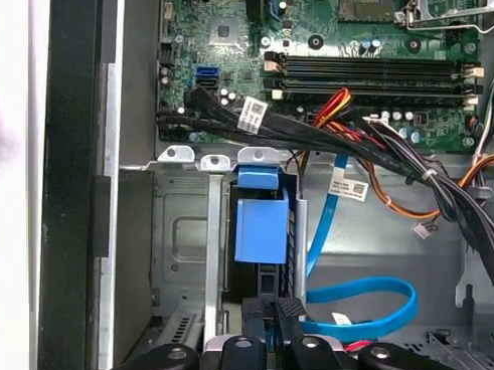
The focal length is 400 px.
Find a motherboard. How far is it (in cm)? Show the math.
Pixel: (288, 10)
Opposite edges: (161, 27), (479, 35)
Span in pixels = √((479 - 161)² + (35 - 27)²) = 318 px
Physical span ≈ 24.3 cm
Distance from the camera = focal length · physical span / span in pixels = 400 · 24.3 / 318 = 30.6 cm
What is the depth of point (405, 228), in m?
0.318
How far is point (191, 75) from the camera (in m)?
0.306
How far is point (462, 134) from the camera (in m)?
0.302
